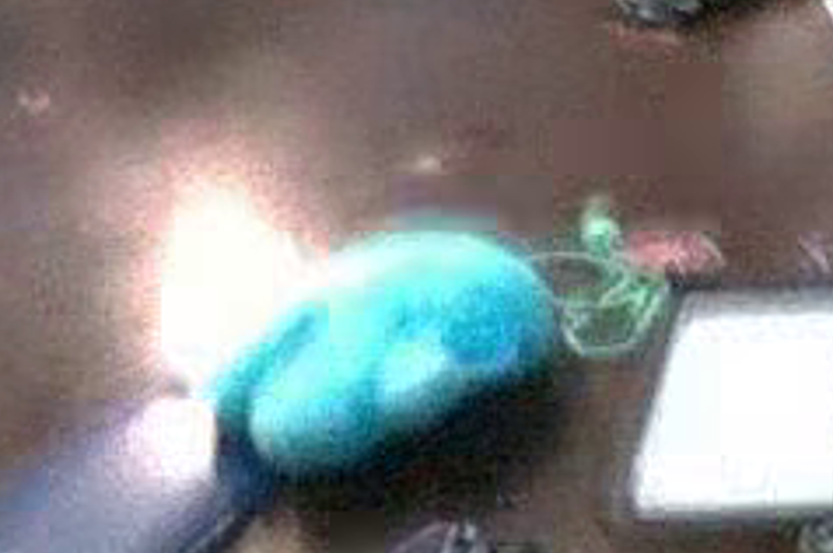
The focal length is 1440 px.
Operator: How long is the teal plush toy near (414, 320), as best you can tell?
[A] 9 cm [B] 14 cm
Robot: [A]
